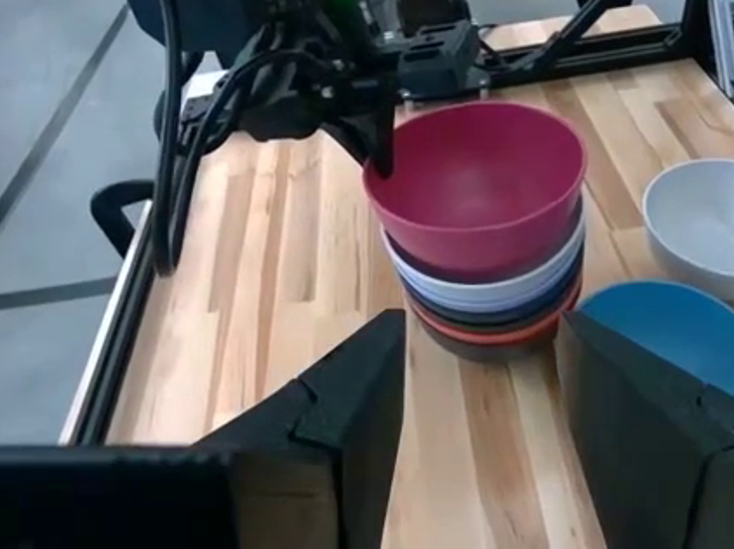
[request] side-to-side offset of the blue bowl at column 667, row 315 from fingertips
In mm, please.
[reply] Approximately 178 mm to the right.
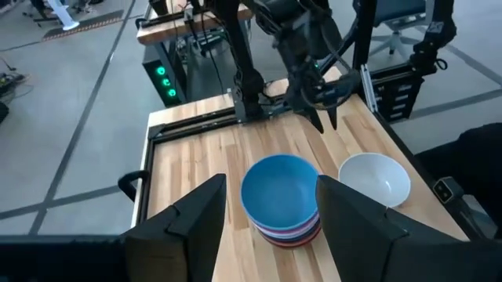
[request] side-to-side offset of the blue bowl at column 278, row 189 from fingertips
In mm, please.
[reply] Approximately 41 mm to the right.
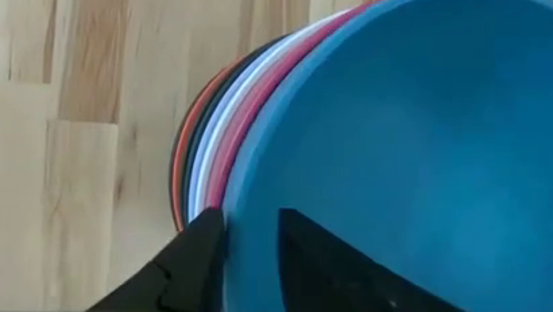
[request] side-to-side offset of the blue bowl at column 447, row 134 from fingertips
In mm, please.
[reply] Approximately 81 mm to the right.
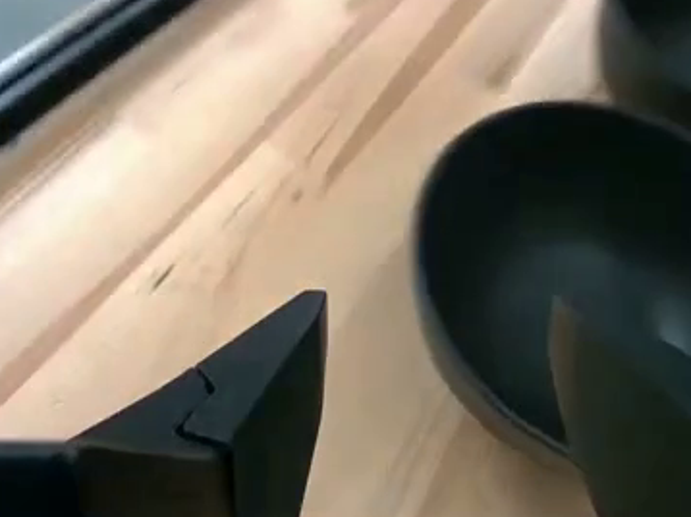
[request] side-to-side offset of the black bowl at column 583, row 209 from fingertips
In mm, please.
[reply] Approximately 76 mm to the right.
